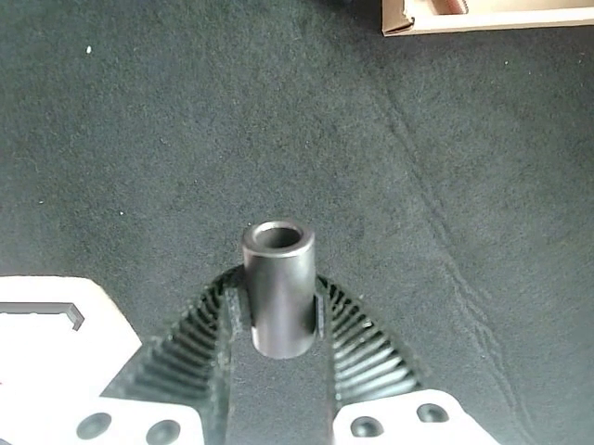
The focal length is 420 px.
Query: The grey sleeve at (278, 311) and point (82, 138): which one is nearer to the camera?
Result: the grey sleeve at (278, 311)
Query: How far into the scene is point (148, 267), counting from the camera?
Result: ~10.6 in
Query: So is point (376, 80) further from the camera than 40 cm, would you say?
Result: no
